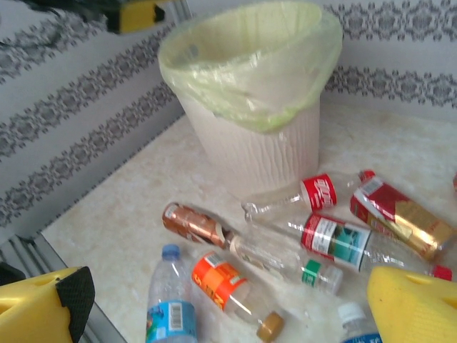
### Give me the in-plane correction for aiming the gripper at the orange NFC bottle at (232, 292). Answer in cm.
0.6 cm to the right and 25.1 cm down

### you're the gripper. is the brown bottle at (181, 219) less than 30 cm from your fingertips? (yes/no)
no

### how far do I still have to push forward to be even with the orange NFC bottle at (232, 292)
Answer in cm.
21.6 cm

